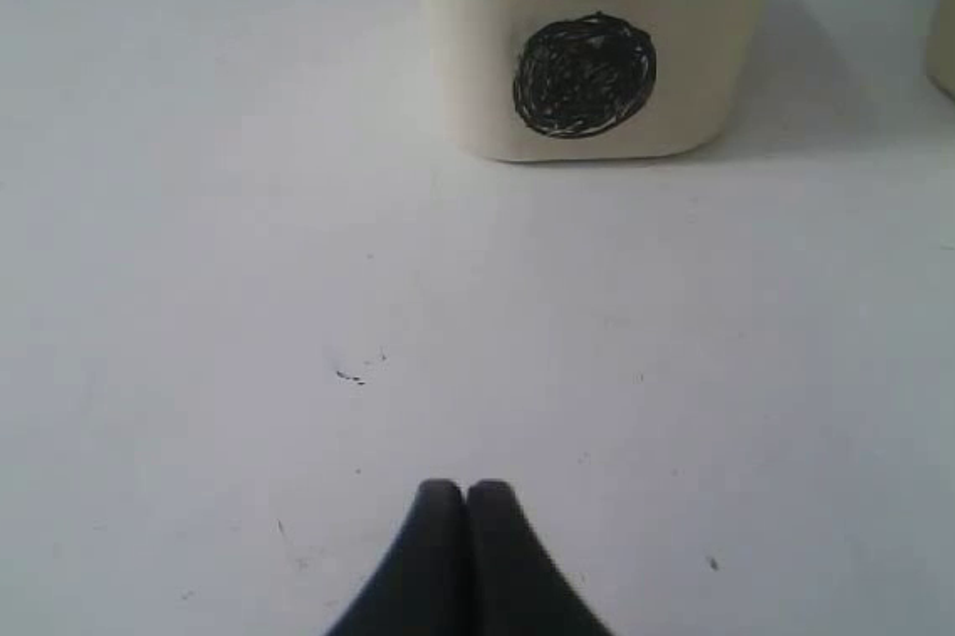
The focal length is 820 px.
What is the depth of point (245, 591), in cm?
23.9
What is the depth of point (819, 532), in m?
0.244
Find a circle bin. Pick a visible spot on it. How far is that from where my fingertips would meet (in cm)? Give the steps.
Where the fingertips would meet: at (465, 540), depth ≈ 12.0 cm
Circle bin: at (591, 123), depth ≈ 38.1 cm
Forward = object depth - fingertip depth = 38.1 - 12.0 = 26.1 cm
Right of the fingertips ≈ 6.2 cm
Down from the fingertips ≈ -12.3 cm
Total distance = sqrt(forward^2 + right^2 + down^2) = sqrt(26.1^2 + 6.2^2 + (-12.3)^2) = 29.5 cm
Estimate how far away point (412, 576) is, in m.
0.088
